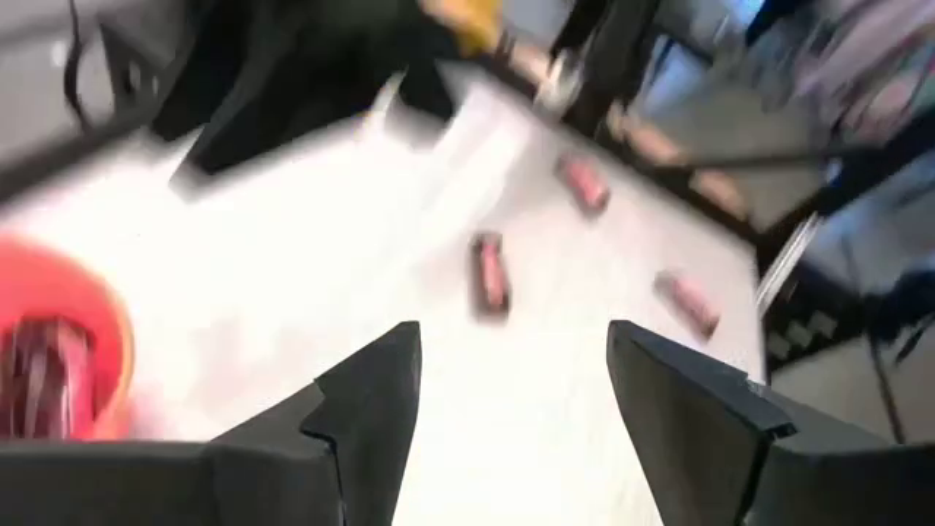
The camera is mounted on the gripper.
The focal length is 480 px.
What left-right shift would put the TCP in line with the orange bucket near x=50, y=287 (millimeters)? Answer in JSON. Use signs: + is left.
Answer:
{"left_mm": 231}
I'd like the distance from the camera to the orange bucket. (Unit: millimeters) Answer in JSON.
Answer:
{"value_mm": 245}
